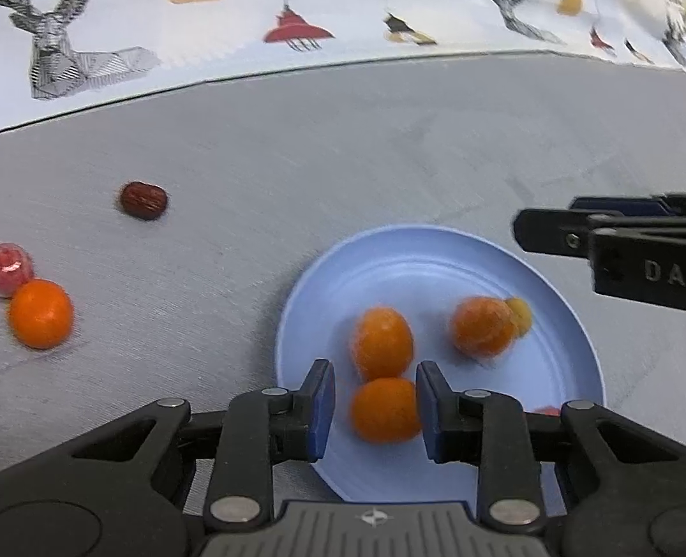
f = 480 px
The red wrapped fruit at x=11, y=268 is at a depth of 0.217 metres.
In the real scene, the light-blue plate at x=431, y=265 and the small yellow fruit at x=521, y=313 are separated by 0.066 metres, point to point.
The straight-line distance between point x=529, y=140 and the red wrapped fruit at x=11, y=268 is 0.447 metres.
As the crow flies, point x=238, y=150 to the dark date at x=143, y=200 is 0.089 metres.
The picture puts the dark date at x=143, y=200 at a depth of 0.278 metres.
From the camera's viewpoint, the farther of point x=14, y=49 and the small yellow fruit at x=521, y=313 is point x=14, y=49.
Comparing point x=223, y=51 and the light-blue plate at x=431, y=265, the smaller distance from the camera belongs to the light-blue plate at x=431, y=265.
